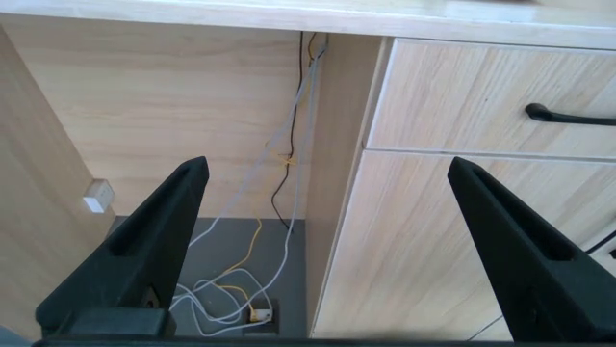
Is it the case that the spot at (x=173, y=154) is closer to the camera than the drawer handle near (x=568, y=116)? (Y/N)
N
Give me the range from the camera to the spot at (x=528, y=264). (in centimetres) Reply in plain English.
Measured from the camera, the spot at (x=528, y=264) is 8.7 cm away.
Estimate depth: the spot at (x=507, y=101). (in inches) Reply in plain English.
The spot at (x=507, y=101) appears at a camera distance of 11.9 in.
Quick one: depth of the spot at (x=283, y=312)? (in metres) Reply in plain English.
Relative to the camera, the spot at (x=283, y=312) sits at a depth of 1.066 m.
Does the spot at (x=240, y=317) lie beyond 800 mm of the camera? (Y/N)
Y
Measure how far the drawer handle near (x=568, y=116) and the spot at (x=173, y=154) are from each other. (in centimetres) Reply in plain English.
The Euclidean distance from the drawer handle near (x=568, y=116) to the spot at (x=173, y=154) measures 99.8 cm.
